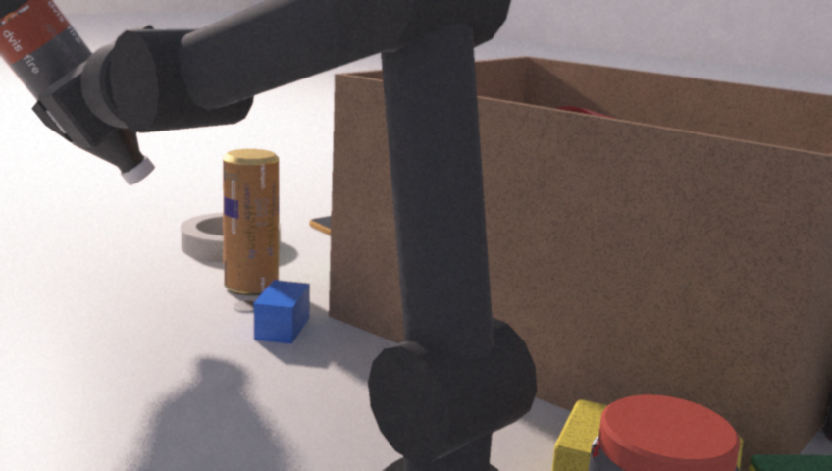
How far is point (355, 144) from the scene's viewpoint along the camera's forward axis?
2.451 ft

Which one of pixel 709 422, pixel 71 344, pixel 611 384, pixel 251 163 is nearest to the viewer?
pixel 709 422

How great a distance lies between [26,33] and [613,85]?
0.549 m

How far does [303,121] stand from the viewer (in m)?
1.732

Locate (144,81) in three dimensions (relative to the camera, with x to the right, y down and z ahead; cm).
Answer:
(-16.1, -9.1, 52.9)

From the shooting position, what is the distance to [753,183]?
544 millimetres

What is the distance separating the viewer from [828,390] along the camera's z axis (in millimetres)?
650

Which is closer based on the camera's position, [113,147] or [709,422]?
[709,422]

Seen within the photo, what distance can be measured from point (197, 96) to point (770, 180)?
0.348 metres

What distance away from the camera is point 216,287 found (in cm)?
86.5

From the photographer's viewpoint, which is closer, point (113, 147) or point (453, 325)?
point (453, 325)

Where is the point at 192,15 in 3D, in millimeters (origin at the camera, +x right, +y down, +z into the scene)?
(-1045, -1031, 4164)

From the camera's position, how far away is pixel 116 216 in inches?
42.18

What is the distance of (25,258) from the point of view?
0.915 meters

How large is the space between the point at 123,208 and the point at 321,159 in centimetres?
39.2

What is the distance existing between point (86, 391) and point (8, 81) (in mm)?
1576

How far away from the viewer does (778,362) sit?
55.6cm
